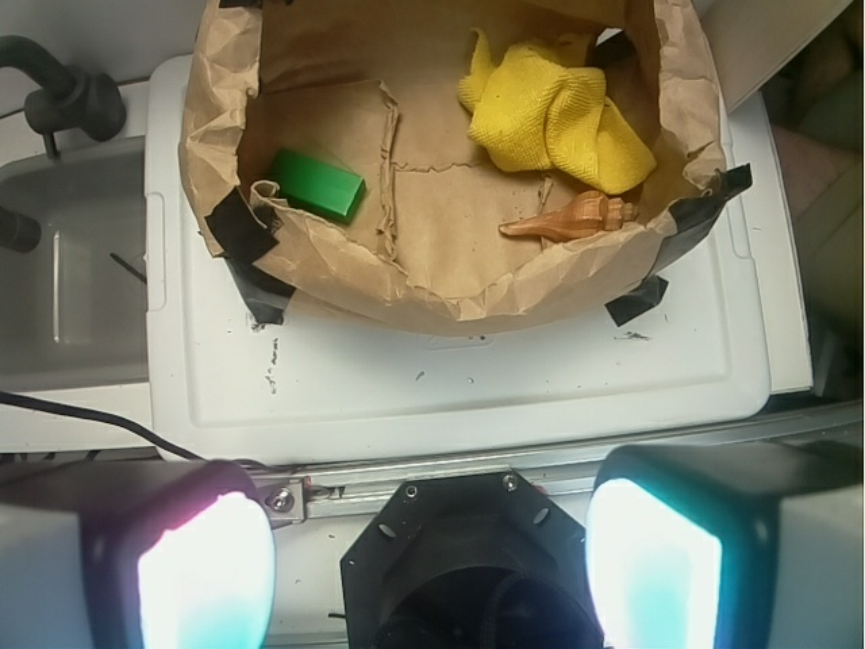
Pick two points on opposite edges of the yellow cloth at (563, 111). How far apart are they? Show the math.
Physical size ~ 11.3 cm
Edge pixels: (458, 88), (628, 126)
Size in pixels = sqrt((628 - 458)**2 + (126 - 88)**2) = 174 px
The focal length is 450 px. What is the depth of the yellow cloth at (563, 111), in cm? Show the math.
Depth = focal length * physical size / size in pixels = 450 * 11.3 / 174 = 29.2 cm
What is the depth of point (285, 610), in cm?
28.1
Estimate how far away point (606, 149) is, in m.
0.279
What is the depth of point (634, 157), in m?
0.269
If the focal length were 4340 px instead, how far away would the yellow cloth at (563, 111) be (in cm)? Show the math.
Depth = focal length * physical size / size in pixels = 4340 * 11.3 / 174 = 281.9 cm
